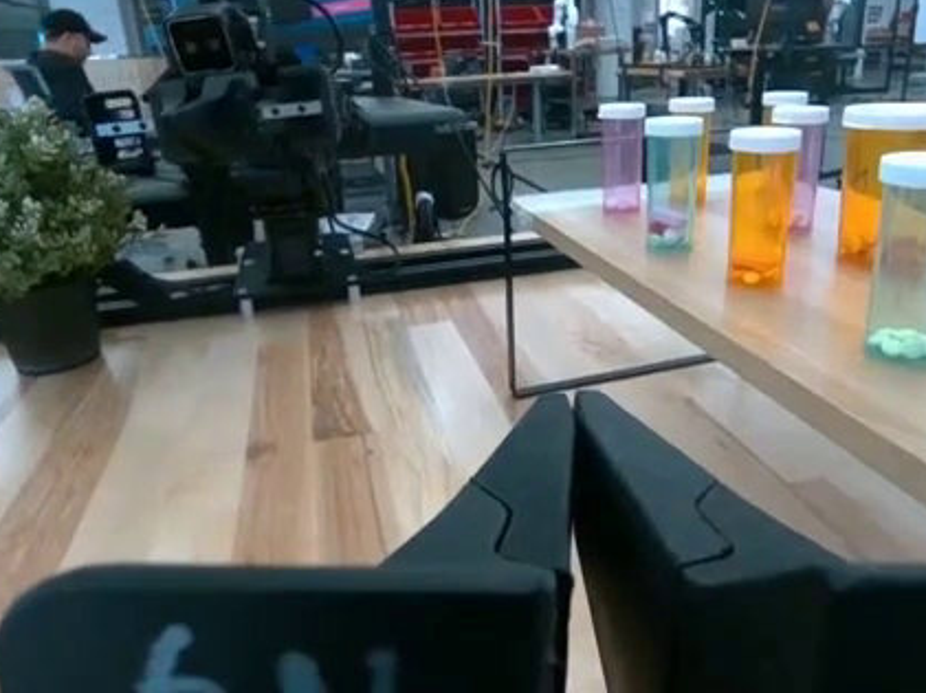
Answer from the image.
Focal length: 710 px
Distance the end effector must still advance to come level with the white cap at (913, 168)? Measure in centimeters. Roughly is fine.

12

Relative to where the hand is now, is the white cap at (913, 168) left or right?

right

